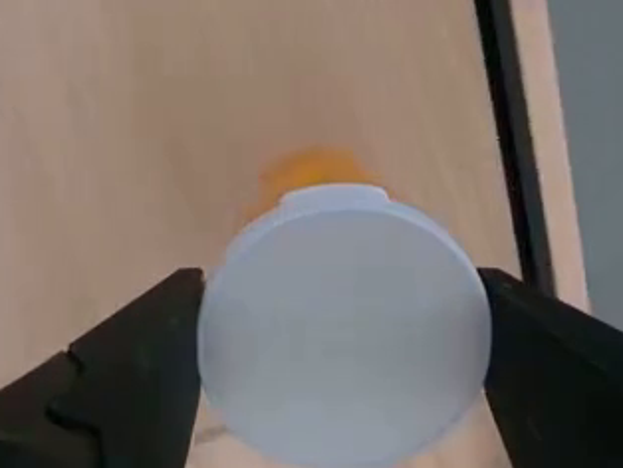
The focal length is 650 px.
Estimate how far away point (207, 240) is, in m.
0.19
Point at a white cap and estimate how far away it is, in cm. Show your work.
Position in the image: (344, 328)
Edges: (239, 437), (443, 232)
Size in the image = sqrt((443 - 239)^2 + (437 - 232)^2) = 289 px
Physical size: about 4.4 cm
Depth = focal length * physical size / size in the image = 650 * 4.4 / 289 = 9.9 cm
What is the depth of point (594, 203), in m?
1.15
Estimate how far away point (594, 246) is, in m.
1.18
